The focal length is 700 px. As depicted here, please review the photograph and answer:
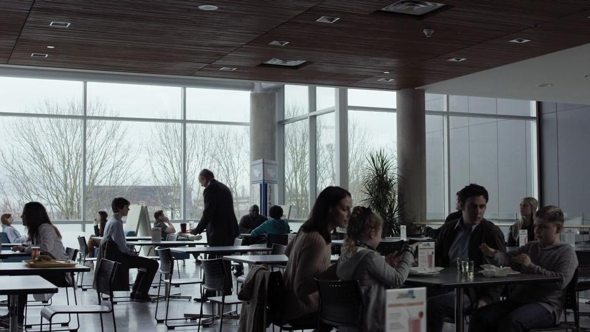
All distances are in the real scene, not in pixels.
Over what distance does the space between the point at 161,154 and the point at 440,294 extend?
12728 millimetres

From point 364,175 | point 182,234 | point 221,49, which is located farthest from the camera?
point 364,175

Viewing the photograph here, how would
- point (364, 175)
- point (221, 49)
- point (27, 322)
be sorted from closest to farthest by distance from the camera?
point (27, 322) → point (221, 49) → point (364, 175)

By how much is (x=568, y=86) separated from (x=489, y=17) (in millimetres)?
5208

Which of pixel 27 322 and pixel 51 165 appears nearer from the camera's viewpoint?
pixel 27 322

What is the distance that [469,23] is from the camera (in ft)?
24.3

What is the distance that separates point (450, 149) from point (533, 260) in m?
12.0

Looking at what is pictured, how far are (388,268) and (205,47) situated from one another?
5.34 m

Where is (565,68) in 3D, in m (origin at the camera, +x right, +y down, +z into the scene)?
(3.91, -1.41, 10.12)

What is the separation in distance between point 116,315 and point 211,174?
2.16m

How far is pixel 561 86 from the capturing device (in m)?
11.7

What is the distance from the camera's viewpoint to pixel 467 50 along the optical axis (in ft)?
28.8

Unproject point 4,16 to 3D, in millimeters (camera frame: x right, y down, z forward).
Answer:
(-2903, -1487, 7000)

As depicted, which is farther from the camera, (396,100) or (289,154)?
(289,154)

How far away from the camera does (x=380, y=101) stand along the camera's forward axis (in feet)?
50.7

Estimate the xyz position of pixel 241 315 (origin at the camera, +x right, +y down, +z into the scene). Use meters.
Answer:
(-0.33, 0.92, 4.32)

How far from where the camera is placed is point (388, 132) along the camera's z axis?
15586mm

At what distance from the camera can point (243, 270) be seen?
13.3m

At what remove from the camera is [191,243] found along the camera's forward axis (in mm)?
9844

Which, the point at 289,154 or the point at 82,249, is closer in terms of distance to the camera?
the point at 82,249

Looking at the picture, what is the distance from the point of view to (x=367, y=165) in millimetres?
15109

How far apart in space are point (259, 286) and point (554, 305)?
1.82m

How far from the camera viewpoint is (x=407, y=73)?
10445mm
